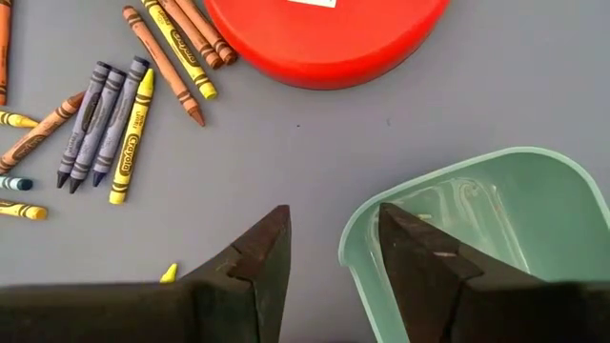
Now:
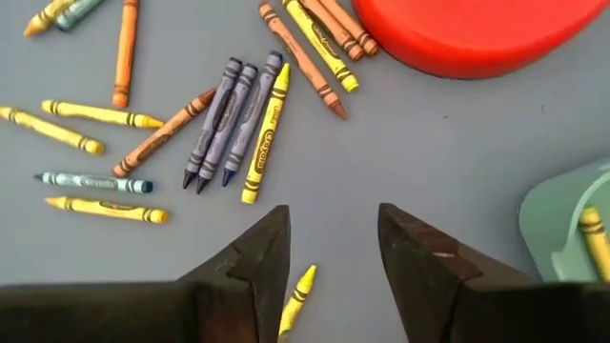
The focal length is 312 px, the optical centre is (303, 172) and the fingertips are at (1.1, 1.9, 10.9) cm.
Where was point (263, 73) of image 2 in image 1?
[127, 79]
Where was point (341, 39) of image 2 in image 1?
[198, 46]
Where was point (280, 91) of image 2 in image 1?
[143, 97]
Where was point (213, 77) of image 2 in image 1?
[86, 80]
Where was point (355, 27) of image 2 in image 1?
[211, 34]
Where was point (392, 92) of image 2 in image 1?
[249, 100]
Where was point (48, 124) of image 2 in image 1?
out of view
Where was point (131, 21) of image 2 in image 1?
[4, 19]
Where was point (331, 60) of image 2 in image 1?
[188, 67]
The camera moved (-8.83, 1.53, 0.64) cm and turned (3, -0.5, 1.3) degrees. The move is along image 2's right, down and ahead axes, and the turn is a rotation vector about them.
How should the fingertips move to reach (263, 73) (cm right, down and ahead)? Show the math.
Match in image 1: (127, 79)
Lens distortion: small
Corrected for the turn = (127, 79) rotated by (-3, 0.5, -1.3) degrees = (131, 101)
Shift in x = 131 − 263 = -132 px
Pixels from centre = 131 − 303 = -172 px
Depth = (focal length × move right − pixels from centre × move ahead) ÷ shift = (312 × (-8.83) − (-172) × 0.64) ÷ (-132) = (-2754.96 − (-110.08)) ÷ (-132) = -2644.88 ÷ (-132) = 20.0 cm
Right of the camera = (x − centre x) × depth ÷ focal length = (263 − 303) × 20.0 ÷ 312 = -2.6 cm
Down from the camera = (y − centre y) × depth ÷ focal length = (73 − 172) × 20.0 ÷ 312 = -6.3 cm
Offset = (right, down, depth) − fingertips = (-2.6, -6.3, 20.0) − (1.1, 1.9, 10.9) = (-3.7, -8.2, 9.1) cm
Between the fingers? no
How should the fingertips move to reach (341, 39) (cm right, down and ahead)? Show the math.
Match in image 1: (198, 46)
Lens distortion: small
Corrected for the turn = (198, 46) rotated by (-3, 0.5, -1.3) degrees = (200, 67)
Shift in x = 200 − 341 = -141 px
Pixels from centre = 200 − 303 = -103 px
Depth = (focal length × move right − pixels from centre × move ahead) ÷ shift = (312 × (-8.83) − (-103) × 0.64) ÷ (-141) = (-2754.96 − (-65.92)) ÷ (-141) = -2689.04 ÷ (-141) = 19.1 cm
Right of the camera = (x − centre x) × depth ÷ focal length = (341 − 303) × 19.1 ÷ 312 = 2.3 cm
Down from the camera = (y − centre y) × depth ÷ focal length = (39 − 172) × 19.1 ÷ 312 = -8.1 cm
Offset = (right, down, depth) − fingertips = (2.3, -8.1, 19.1) − (1.1, 1.9, 10.9) = (1.2, -10.0, 8.2) cm
Between the fingers? no
